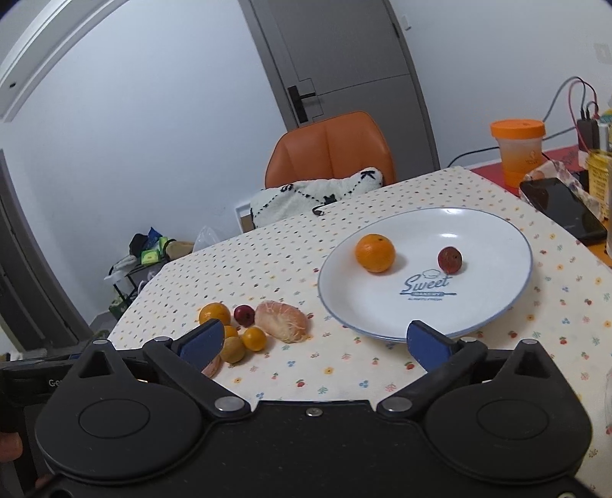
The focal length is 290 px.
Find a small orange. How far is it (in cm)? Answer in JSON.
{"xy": [375, 251], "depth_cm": 29.2}
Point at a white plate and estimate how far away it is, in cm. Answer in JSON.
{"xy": [379, 305], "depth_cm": 26.6}
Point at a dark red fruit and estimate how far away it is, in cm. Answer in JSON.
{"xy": [449, 258], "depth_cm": 25.8}
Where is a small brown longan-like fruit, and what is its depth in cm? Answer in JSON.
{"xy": [232, 351], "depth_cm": 25.7}
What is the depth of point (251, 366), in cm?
25.3
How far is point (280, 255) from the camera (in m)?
0.448
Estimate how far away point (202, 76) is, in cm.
143.5
